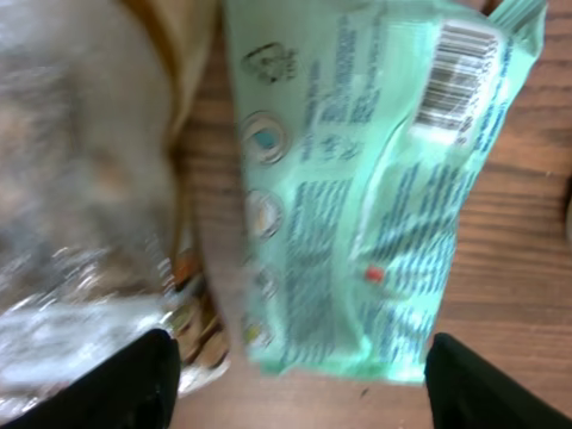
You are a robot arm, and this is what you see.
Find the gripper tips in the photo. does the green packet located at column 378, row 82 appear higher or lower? In the photo, the green packet located at column 378, row 82 appears higher than the gripper tips.
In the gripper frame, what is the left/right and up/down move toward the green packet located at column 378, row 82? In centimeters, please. You'd move 1.9 cm right and 6.0 cm up.
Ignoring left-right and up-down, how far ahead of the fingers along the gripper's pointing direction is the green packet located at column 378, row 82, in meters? 0.025 m in the pointing direction.
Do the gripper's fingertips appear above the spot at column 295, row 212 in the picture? No.
